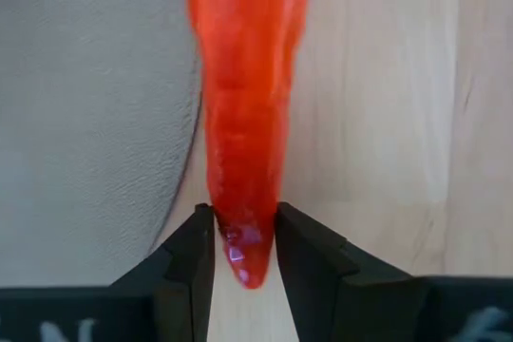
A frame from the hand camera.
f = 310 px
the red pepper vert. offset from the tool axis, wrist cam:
up: 63 mm
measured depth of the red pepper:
85 mm
